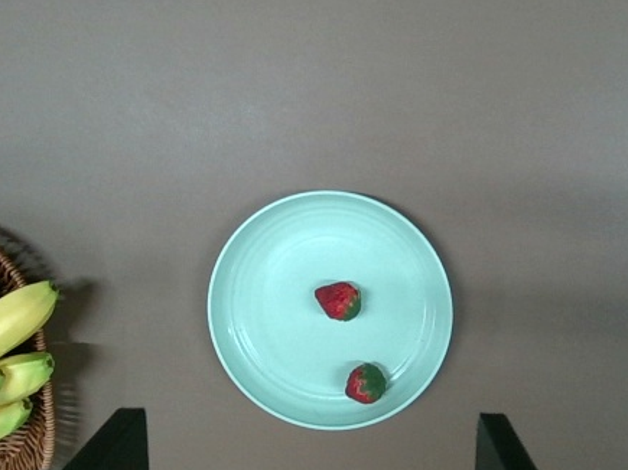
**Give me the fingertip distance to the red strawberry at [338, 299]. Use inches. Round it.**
11 in.

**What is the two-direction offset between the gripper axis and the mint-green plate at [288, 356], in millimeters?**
42 mm left and 71 mm down.

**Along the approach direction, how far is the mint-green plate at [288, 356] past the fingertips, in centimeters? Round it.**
31 cm.

